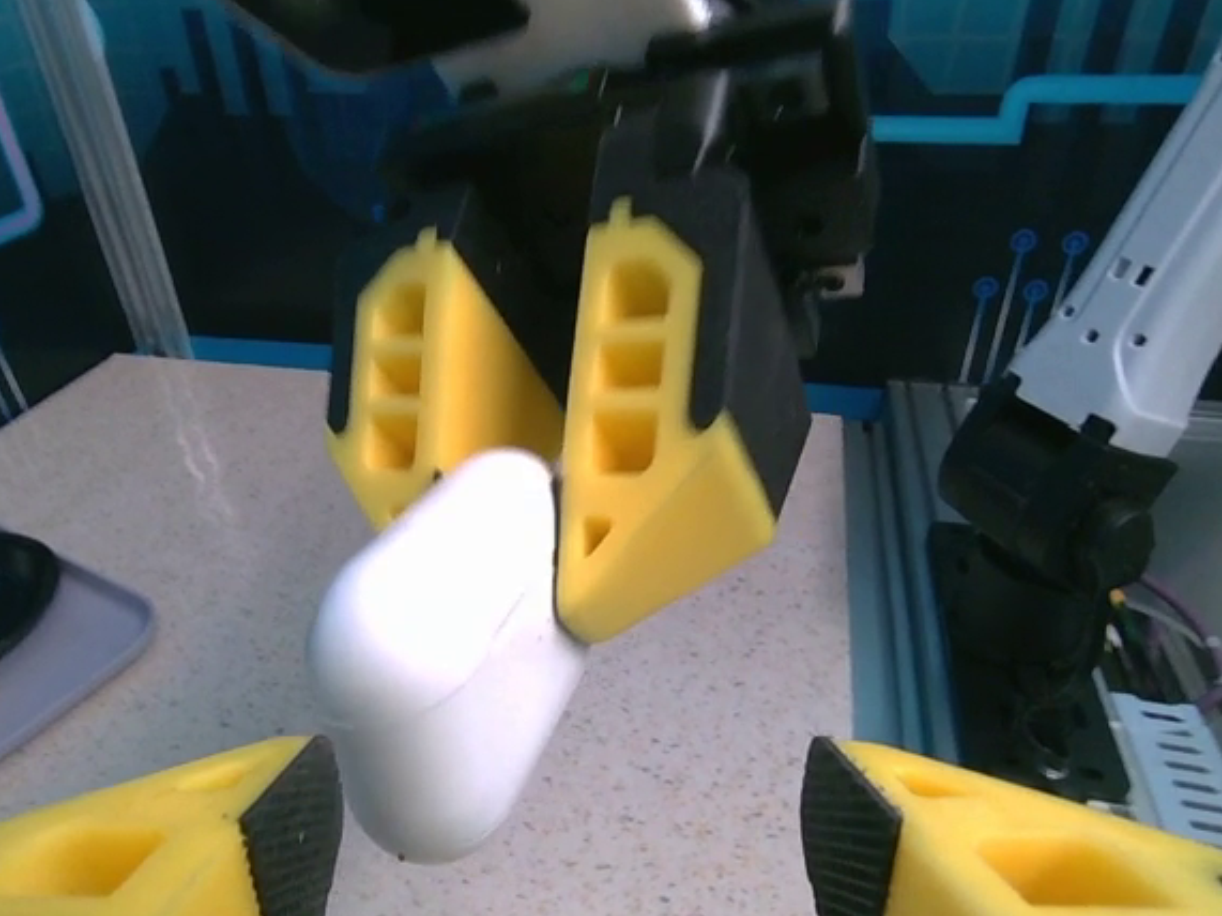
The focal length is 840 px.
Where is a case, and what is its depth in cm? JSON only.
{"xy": [448, 651], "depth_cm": 9.6}
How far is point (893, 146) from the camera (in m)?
0.620
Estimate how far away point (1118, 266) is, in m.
0.346
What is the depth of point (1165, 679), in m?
0.436
